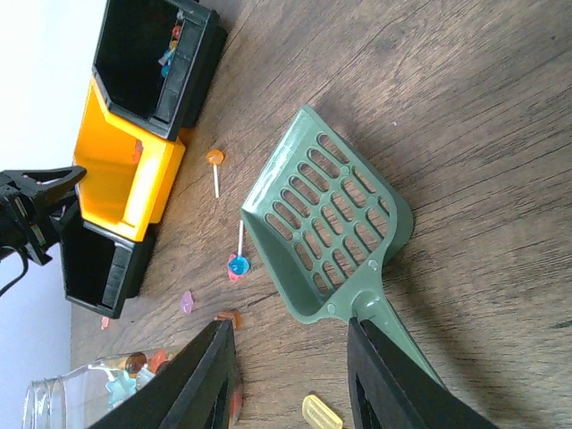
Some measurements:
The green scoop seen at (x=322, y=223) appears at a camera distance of twenty-one centimetres.
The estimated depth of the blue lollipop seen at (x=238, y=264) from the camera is twenty-seven centimetres.
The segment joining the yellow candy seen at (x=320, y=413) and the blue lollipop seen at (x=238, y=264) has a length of twelve centimetres.
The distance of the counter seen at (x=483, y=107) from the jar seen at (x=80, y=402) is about twenty-seven centimetres.
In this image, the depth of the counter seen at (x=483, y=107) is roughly fifteen centimetres.
